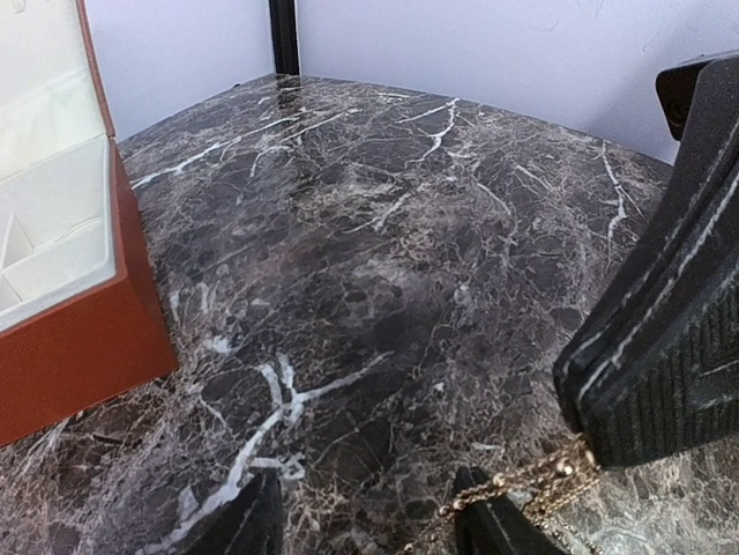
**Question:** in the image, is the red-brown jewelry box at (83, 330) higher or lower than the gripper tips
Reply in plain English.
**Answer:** In the image, the red-brown jewelry box at (83, 330) appears higher than the gripper tips.

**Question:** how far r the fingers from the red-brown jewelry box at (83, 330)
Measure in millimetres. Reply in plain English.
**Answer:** The gap from the gripper tips to the red-brown jewelry box at (83, 330) is around 118 millimetres.

